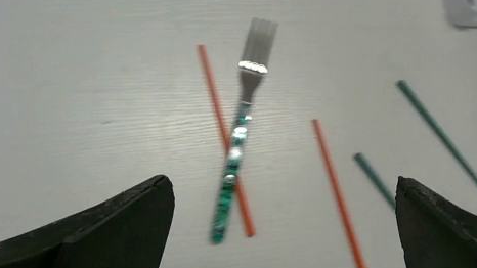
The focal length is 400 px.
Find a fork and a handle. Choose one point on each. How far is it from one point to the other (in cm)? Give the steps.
Fork: at (260, 38), depth ~ 40.4 cm
Handle: at (235, 155), depth ~ 37.0 cm
Difference across the image ~ 11.8 cm
Depth difference = 40.4 - 37.0 = 3.4 cm
Total distance = sqrt(difference across the image**2 + depth difference**2) = sqrt(11.8**2 + 3.4**2) = 12.3 cm
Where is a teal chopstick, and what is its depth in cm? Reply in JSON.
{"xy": [403, 87], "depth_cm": 43.6}
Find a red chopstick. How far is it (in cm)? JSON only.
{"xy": [245, 208], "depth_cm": 37.1}
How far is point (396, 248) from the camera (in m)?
0.406
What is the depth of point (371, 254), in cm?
39.8
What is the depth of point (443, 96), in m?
0.451
